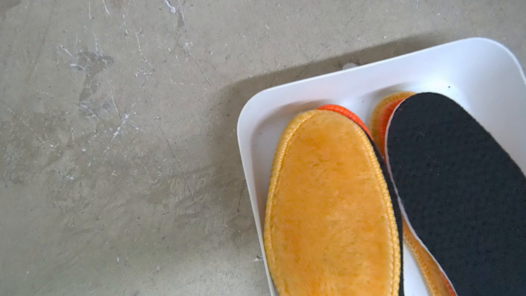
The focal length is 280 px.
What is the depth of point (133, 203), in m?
0.219
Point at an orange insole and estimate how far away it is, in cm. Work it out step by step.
Pixel: (329, 229)
Edge pixels: (271, 279), (400, 257)
Span in pixels = sqrt((400 - 271)^2 + (279 - 257)^2) = 131 px
Physical span ≈ 7.8 cm
Distance from the camera = focal length * physical span / span in pixels = 280 * 7.8 / 131 = 16.7 cm
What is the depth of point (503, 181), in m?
0.181
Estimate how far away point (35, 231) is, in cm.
21.9
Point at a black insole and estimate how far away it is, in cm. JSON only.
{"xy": [481, 229], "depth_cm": 17.7}
